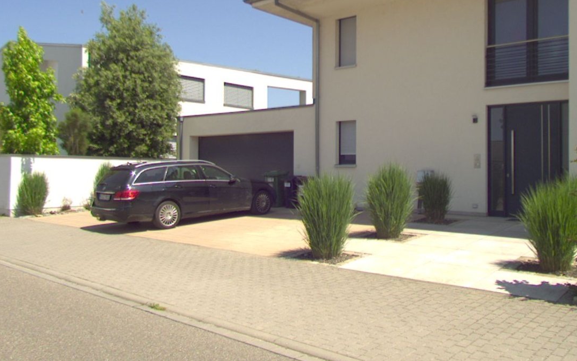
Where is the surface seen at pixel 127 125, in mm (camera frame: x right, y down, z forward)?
(-5525, -1838, 18279)

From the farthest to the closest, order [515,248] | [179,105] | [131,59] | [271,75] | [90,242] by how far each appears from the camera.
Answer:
1. [271,75]
2. [179,105]
3. [131,59]
4. [90,242]
5. [515,248]

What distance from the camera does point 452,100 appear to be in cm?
1275

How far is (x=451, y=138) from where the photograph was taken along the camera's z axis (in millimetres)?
12785

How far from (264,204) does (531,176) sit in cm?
646

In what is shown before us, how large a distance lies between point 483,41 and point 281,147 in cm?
703

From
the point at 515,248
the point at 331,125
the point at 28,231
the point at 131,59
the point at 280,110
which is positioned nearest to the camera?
the point at 515,248

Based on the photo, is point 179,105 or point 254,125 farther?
point 179,105

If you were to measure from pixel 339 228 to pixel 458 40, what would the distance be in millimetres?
6664

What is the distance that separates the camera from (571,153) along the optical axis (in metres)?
11.2

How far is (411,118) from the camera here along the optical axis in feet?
44.0

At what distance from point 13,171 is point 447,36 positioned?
12459 mm

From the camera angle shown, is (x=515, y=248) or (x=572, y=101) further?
(x=572, y=101)

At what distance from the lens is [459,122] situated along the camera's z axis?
41.5 feet

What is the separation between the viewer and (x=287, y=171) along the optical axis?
16646 mm

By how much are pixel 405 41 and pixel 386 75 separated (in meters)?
0.96

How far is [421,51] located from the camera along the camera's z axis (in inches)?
521

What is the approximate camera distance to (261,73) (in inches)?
1127

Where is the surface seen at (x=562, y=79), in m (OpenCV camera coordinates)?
(5.77, -2.06, 11.11)

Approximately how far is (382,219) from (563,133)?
15.3 ft

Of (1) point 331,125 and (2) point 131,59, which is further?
(2) point 131,59

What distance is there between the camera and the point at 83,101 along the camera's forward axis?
18880 mm

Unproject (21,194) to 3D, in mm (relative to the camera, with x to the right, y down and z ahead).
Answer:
(-7696, 380, 15398)
